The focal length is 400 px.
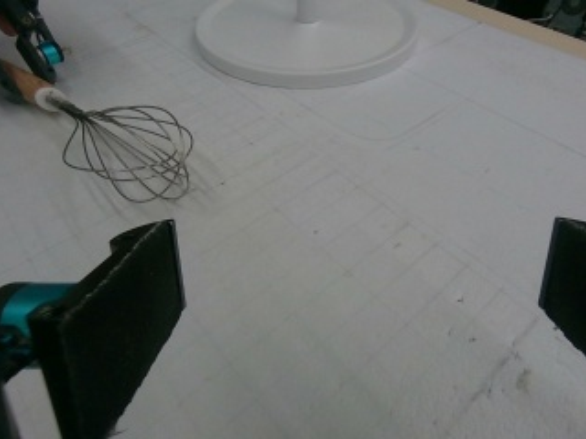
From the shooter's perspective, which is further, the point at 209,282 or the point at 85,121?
the point at 85,121

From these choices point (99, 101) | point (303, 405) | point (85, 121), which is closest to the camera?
point (303, 405)

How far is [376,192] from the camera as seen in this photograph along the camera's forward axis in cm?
23.2

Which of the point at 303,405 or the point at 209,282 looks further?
the point at 209,282

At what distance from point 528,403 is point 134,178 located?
236 millimetres

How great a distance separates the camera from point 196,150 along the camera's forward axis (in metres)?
0.267

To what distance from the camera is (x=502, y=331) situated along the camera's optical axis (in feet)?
0.557

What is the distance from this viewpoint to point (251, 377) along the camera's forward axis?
16.4 centimetres

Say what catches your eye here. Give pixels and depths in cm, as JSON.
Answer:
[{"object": "whisk", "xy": [127, 152], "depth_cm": 26.8}]

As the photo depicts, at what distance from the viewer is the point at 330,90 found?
1.016 ft

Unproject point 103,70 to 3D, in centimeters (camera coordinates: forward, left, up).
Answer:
(34.5, 15.9, 12.6)

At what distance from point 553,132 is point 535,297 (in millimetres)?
143

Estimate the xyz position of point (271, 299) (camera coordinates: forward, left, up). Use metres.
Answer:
(0.188, 0.010, -0.037)

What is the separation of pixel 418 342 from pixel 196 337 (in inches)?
3.81

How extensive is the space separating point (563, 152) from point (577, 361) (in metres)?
0.148

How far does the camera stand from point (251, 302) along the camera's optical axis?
188 millimetres

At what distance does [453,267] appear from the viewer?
194 mm

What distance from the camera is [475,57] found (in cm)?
33.6
